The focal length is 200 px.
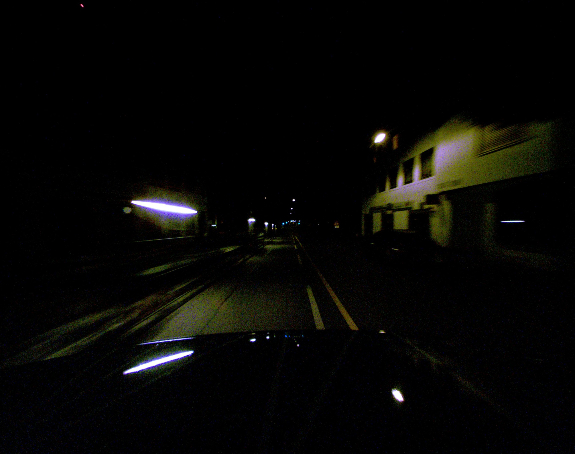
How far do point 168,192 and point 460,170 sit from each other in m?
22.8

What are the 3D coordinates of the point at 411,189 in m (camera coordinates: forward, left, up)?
(13.44, -8.19, 2.63)

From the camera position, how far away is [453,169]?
931cm

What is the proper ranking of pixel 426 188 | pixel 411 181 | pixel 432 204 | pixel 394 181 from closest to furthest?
1. pixel 432 204
2. pixel 426 188
3. pixel 411 181
4. pixel 394 181

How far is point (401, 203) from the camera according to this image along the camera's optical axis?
1459 centimetres

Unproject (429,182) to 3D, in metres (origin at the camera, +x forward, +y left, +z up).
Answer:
(11.62, -8.13, 2.67)

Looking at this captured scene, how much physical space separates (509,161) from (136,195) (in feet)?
71.3

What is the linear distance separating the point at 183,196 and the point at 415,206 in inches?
893

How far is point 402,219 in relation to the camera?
14642 mm

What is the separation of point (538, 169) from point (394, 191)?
9.49 meters

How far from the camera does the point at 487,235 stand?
27.1 feet

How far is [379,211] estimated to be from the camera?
1826 centimetres

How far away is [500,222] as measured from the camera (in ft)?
25.8

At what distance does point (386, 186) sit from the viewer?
1680 centimetres

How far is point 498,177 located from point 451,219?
321 cm

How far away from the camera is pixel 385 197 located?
56.1 feet

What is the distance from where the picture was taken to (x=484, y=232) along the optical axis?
10161 millimetres

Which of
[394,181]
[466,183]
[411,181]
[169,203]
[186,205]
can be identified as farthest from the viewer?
[186,205]

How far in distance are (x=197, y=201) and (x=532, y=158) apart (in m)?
28.2

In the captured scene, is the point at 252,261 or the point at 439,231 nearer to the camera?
the point at 252,261

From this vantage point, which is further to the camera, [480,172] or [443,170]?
[443,170]

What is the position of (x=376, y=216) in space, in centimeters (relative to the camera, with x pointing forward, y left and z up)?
(1894, -824, 124)
